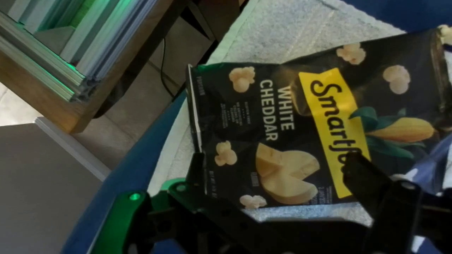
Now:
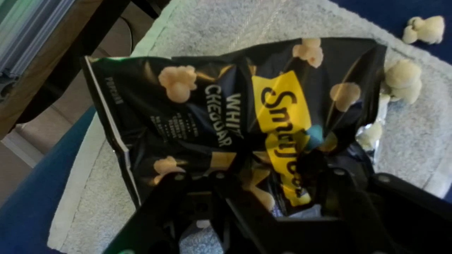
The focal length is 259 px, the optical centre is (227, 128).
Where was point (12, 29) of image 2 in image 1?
[102, 42]
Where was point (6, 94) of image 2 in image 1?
[91, 94]
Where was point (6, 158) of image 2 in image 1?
[55, 152]
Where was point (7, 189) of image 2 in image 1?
[59, 179]
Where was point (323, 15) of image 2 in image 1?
[362, 26]
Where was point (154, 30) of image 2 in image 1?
[225, 43]
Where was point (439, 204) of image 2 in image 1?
on the gripper
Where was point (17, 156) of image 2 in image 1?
[64, 150]
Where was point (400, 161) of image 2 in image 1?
hidden
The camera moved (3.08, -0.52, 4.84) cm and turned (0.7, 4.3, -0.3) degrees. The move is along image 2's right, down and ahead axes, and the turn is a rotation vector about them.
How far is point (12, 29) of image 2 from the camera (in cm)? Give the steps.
In image 1: (102, 42)
Lens distortion: small
Without the rotation = (102, 42) rotated by (-0.7, -4.3, 0.3) degrees = (78, 41)
Shift in x = 78 - 12 = 66 px
Pixels from centre = 78 - 227 = -149 px
Depth = (focal length * move right - pixels from centre * move ahead) / shift = (259 * 3.08 - (-149) * 4.84) / 66 = (797.72 - (-721.16)) / 66 = 1518.88 / 66 = 23.0 cm
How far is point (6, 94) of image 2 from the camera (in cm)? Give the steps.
In image 1: (91, 94)
Lens distortion: small
Without the rotation = (91, 94) rotated by (-0.7, -4.3, 0.3) degrees = (66, 95)
Shift in x = 66 - 6 = 60 px
Pixels from centre = 66 - 227 = -161 px
Depth = (focal length * move right - pixels from centre * move ahead) / shift = (259 * 3.08 - (-161) * 4.84) / 60 = (797.72 - (-779.24)) / 60 = 1576.96 / 60 = 26.3 cm
